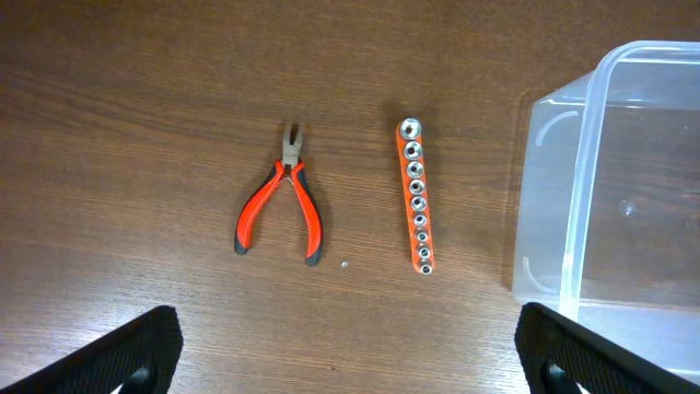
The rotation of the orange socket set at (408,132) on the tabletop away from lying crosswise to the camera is 82 degrees.
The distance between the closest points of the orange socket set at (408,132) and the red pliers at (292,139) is 6.5 cm.
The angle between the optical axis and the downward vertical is 5 degrees.
